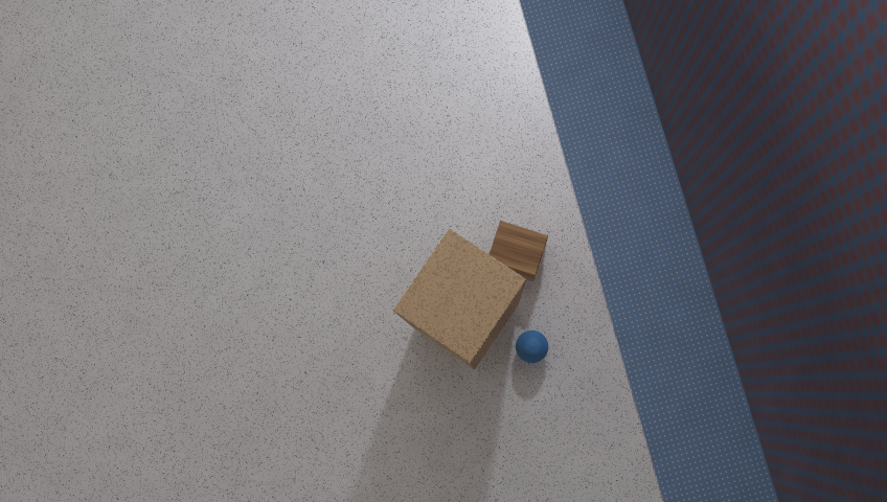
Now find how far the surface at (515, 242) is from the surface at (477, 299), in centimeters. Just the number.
21.9
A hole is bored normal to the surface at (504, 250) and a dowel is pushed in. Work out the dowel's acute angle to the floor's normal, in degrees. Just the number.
0
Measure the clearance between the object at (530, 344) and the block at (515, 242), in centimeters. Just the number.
6.2
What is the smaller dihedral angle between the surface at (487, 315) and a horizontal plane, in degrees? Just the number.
0
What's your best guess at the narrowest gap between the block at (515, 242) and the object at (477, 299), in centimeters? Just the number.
1.8
